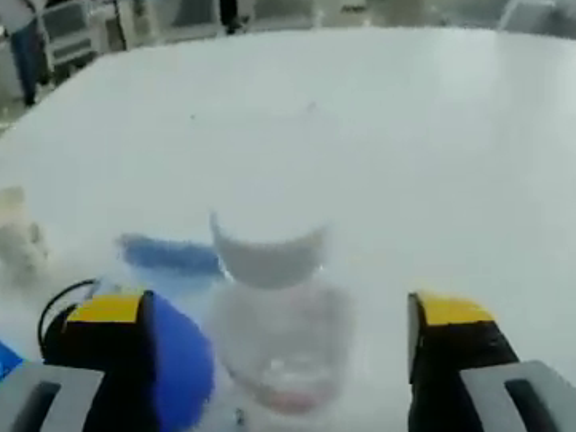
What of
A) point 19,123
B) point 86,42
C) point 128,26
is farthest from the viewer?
point 128,26

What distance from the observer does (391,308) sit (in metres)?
0.251

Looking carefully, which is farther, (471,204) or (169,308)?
(471,204)

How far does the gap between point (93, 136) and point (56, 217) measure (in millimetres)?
216

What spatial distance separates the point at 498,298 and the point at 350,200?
181 millimetres

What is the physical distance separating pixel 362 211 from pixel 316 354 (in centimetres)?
15.8

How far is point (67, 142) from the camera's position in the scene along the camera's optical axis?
499mm

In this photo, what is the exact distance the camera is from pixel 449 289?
0.836ft

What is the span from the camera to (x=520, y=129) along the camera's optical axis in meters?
0.418

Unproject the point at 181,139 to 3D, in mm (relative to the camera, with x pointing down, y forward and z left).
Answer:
(-109, 472, 157)

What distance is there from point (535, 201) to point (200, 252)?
35.1cm

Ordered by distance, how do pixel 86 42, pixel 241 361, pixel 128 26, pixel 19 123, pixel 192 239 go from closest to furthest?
pixel 241 361 → pixel 192 239 → pixel 19 123 → pixel 86 42 → pixel 128 26

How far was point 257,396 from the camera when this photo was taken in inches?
8.17

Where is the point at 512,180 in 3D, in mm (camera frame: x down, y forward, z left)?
(-28, 340, -268)

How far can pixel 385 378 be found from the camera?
0.688ft

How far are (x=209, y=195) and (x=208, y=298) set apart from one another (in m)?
0.156

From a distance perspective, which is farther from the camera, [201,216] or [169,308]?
[201,216]

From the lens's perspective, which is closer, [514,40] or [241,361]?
[241,361]

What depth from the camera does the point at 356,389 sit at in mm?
206

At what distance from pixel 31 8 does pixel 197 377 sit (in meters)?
3.701

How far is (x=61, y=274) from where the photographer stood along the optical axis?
287 mm

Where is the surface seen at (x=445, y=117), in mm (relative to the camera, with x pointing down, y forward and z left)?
(-141, 461, -243)

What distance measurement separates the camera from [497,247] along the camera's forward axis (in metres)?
0.276
